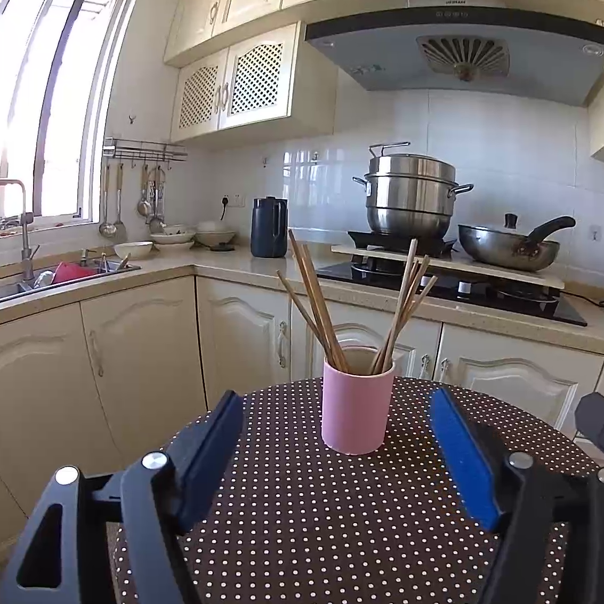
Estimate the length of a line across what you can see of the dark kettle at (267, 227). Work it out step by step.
Physical size: about 14.3 cm
Opposite edges: (250, 227), (287, 227)
Apparent size = 287 - 250 = 37 px
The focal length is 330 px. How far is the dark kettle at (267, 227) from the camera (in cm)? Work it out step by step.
Distance = focal length * physical size / apparent size = 330 * 14.3 / 37 = 127.5 cm
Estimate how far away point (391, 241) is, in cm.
89.3
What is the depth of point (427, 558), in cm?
22.3
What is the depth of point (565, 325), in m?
0.63
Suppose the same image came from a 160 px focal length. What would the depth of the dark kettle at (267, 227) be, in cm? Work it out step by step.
Distance = focal length * physical size / apparent size = 160 * 14.3 / 37 = 61.8 cm
